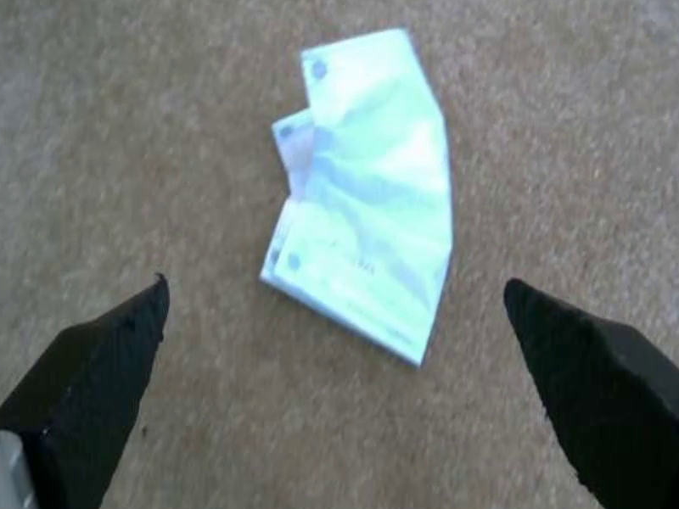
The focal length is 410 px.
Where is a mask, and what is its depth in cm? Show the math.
Pixel: (368, 196)
Edge pixels: (289, 187), (452, 200)
Size in the image = √((452 − 289)² + (200 − 187)²) = 164 px
True size ≈ 8.6 cm
Distance from the camera = focal length × true size ÷ size in the image = 410 × 8.6 ÷ 164 = 21.5 cm
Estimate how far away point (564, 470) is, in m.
0.193
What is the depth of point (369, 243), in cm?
20.9
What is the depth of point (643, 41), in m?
0.240
